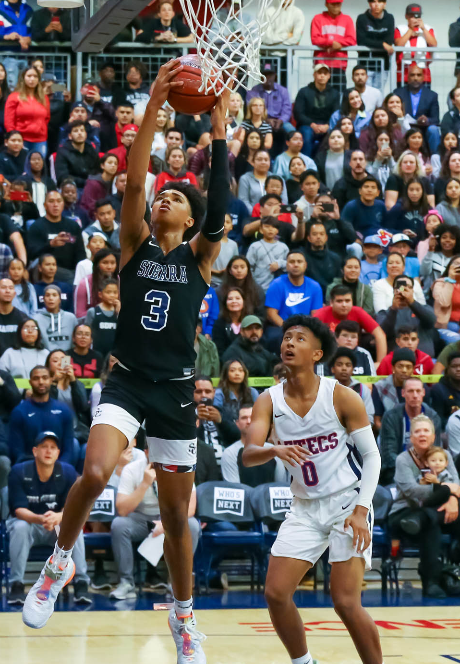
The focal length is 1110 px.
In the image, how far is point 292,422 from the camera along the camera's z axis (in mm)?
5895

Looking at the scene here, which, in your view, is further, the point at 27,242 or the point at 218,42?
the point at 27,242

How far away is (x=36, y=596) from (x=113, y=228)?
7289mm

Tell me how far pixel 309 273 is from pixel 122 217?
22.2 ft

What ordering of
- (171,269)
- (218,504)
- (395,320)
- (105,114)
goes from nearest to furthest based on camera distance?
(171,269) → (218,504) → (395,320) → (105,114)

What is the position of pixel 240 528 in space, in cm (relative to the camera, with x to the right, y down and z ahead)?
(10, 177, 1002)

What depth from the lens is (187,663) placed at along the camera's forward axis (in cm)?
555

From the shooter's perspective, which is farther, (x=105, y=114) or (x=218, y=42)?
(x=105, y=114)

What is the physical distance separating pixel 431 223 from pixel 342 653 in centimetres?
678

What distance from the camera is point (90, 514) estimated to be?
9629mm

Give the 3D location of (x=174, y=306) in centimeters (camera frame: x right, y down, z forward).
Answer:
(-27, -12, 535)

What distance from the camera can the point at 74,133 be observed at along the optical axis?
1321 cm

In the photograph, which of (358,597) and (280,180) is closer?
(358,597)

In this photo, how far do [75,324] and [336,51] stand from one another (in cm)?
727

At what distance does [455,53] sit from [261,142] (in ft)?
15.8

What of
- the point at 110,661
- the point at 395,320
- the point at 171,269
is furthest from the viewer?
the point at 395,320

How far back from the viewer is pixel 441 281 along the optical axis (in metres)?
12.0

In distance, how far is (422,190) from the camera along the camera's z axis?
13.6m

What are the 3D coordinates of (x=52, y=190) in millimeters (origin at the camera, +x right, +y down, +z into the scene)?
(-2018, -1599, 12597)

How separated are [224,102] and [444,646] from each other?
14.7 feet

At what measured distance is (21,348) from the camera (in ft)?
34.4

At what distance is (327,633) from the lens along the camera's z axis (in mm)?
8353

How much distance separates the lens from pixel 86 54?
1606 centimetres
